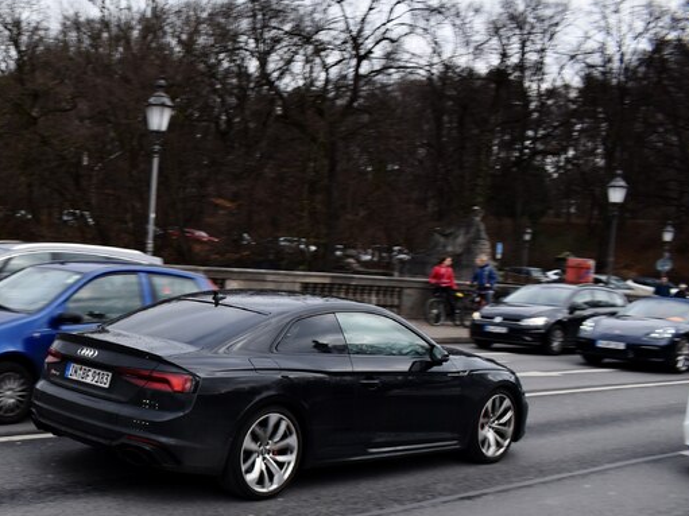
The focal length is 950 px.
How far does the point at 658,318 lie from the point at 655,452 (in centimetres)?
918

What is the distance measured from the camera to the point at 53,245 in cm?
1227

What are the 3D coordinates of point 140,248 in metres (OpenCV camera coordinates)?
(-5.81, -0.27, 27.10)

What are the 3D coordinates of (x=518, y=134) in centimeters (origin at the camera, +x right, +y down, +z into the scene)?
(1028, -734, 5667)

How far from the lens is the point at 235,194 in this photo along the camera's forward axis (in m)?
28.2

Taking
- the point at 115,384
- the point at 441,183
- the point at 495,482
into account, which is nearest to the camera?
the point at 115,384

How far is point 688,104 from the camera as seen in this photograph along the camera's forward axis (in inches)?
2045

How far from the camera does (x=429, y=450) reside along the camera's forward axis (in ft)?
25.4

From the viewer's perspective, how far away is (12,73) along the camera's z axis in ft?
107

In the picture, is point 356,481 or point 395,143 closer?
point 356,481

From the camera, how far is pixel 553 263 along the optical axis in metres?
72.7

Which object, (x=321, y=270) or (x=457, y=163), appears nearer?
(x=321, y=270)

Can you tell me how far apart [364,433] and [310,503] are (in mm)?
805

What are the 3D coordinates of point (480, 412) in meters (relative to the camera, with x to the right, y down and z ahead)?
(1.16, 1.32, 8.18)

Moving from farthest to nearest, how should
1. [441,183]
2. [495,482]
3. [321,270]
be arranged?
[441,183] → [321,270] → [495,482]

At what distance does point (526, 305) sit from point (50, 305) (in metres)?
13.6

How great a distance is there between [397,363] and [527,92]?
1937 inches

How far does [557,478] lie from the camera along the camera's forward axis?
25.9 feet

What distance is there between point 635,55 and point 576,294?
38.9m

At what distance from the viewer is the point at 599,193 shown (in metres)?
61.1

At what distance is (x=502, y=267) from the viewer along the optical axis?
64.8m

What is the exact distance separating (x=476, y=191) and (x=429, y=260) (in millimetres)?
10505

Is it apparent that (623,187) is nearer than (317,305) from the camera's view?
No
